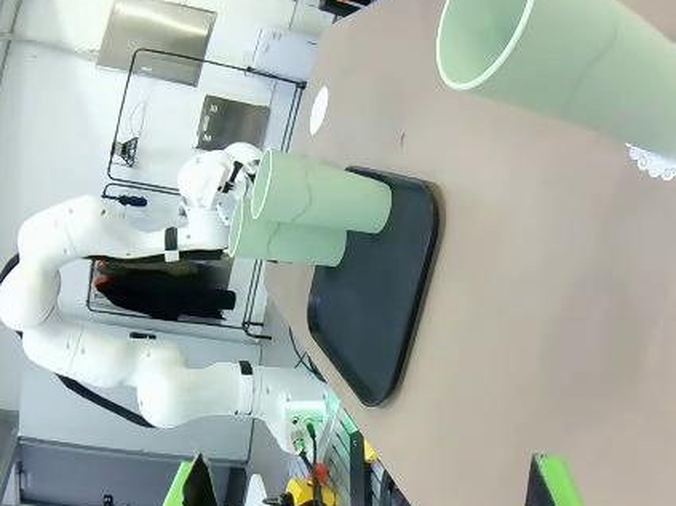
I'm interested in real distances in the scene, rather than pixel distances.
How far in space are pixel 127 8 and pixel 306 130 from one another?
11.931ft

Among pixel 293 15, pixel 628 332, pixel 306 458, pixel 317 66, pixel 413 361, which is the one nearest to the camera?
pixel 628 332

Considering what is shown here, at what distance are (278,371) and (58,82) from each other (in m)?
3.779

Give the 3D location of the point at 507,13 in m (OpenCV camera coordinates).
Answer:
(0.095, -0.140, 0.305)

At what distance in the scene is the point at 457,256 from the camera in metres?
0.550

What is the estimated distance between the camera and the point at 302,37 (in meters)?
4.379

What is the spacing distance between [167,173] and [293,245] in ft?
12.296

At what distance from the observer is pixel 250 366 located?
1.171 m

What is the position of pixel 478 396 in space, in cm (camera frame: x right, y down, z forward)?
(12.0, 12.2, 47.4)

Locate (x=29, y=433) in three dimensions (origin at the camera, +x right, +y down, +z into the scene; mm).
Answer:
(-2630, 1456, 4250)

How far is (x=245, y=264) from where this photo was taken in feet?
15.044

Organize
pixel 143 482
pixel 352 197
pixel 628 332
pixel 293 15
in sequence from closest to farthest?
pixel 628 332
pixel 352 197
pixel 293 15
pixel 143 482

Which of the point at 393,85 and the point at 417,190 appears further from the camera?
the point at 393,85

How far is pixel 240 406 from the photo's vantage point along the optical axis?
3.674 feet

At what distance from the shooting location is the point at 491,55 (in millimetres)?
310

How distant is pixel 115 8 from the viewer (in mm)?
3991

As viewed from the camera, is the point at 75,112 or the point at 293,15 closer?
the point at 75,112

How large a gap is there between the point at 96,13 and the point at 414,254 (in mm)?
4292

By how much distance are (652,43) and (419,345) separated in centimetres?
39.9

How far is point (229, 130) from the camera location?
436.7cm

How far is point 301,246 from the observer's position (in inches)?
31.62

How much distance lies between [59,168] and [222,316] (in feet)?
5.775
